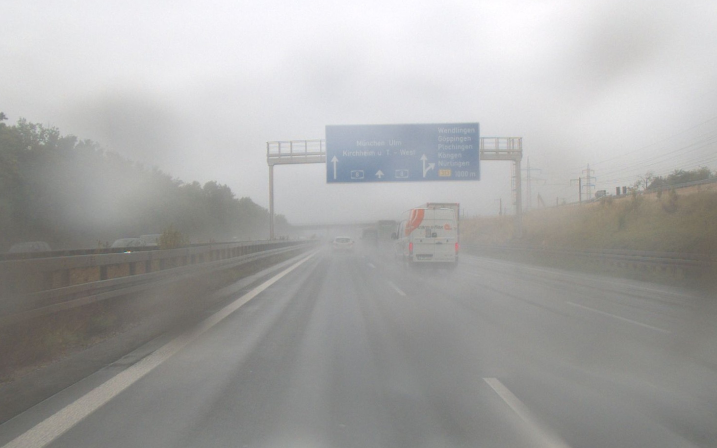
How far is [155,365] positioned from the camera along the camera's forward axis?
9.11m

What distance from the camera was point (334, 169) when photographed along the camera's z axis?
66828 millimetres

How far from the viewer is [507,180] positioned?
6649 cm

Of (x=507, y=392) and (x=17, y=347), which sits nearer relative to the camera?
(x=507, y=392)

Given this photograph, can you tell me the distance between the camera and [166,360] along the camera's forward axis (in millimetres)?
9598

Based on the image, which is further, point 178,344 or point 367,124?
point 367,124

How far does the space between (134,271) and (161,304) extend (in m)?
1.14

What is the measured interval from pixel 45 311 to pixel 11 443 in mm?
4668

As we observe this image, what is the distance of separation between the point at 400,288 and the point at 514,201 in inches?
465

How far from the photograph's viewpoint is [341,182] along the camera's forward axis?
66796 millimetres

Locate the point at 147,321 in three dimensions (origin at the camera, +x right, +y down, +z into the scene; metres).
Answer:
(-3.75, 1.65, 14.06)

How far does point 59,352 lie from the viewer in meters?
9.88

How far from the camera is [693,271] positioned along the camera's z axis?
28363 mm

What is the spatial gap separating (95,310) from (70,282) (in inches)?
25.6

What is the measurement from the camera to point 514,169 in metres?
66.3

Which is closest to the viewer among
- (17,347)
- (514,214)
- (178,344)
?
(17,347)

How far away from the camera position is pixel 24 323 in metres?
9.92

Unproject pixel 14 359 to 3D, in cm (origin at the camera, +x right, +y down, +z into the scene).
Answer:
(-394, 148, 907)

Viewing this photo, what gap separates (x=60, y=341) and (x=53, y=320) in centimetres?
51

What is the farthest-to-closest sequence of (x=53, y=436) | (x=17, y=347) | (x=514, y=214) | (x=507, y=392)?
(x=514, y=214), (x=17, y=347), (x=507, y=392), (x=53, y=436)

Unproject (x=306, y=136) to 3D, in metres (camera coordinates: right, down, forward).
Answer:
(-4.35, -6.98, 66.52)

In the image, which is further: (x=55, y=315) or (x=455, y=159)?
(x=455, y=159)

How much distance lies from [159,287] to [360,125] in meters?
50.5
